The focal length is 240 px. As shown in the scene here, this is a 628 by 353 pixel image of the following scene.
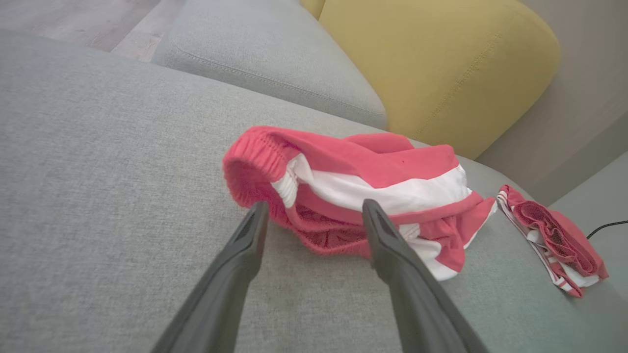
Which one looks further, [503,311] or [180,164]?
[503,311]

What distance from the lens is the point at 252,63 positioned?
0.481m

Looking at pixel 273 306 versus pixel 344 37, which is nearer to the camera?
pixel 273 306

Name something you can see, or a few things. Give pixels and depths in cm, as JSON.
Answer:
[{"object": "garment", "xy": [353, 182], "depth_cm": 15.1}]

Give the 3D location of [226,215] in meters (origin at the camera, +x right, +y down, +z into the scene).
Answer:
(-0.062, 0.020, 0.169)

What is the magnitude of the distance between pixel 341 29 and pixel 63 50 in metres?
1.059

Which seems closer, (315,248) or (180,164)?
(315,248)

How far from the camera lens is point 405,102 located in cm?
65.8

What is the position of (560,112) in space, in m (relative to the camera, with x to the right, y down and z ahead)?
(0.648, -0.197, 0.600)

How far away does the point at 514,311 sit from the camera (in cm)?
22.5

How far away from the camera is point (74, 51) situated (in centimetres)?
24.8

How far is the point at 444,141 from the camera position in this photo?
0.656 metres

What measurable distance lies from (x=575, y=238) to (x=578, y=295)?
0.073 m

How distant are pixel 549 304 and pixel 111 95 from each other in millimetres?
505

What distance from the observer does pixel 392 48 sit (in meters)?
0.736

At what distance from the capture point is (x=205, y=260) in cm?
14.3

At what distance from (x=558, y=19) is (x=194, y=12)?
3.166ft

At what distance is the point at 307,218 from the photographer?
0.499ft
